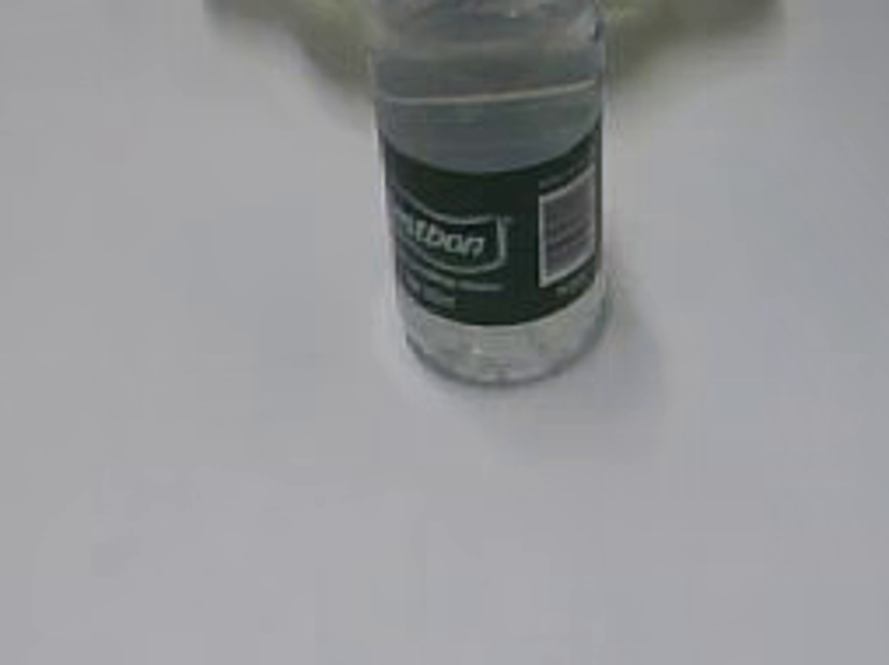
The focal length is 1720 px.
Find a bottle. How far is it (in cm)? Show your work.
Position in the image: (488, 5)
Edge pixels: (372, 45), (600, 45)
Apparent size = 600 - 372 = 228 px
Actual size ≈ 5.4 cm
Depth = focal length · actual size / apparent size = 1720 · 5.4 / 228 = 40.7 cm
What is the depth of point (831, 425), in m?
0.467
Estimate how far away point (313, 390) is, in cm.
47.8
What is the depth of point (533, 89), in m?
0.407
